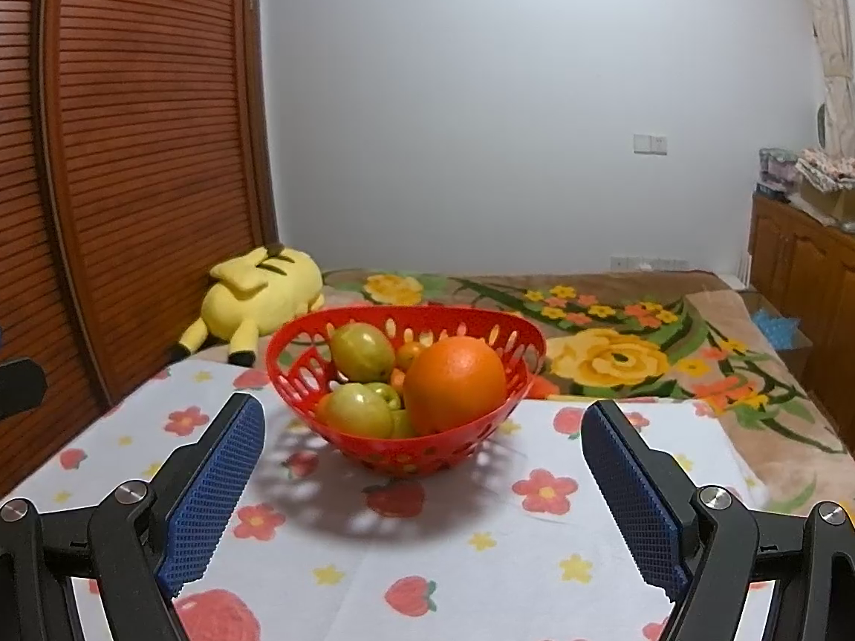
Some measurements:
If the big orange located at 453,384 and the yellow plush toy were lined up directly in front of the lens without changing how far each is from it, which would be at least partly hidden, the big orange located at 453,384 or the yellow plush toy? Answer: the yellow plush toy
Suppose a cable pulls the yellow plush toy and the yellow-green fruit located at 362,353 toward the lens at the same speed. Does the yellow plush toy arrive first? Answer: no
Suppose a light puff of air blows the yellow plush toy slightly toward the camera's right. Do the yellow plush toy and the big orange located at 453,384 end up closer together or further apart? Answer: closer together
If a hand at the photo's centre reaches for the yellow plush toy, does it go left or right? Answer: left
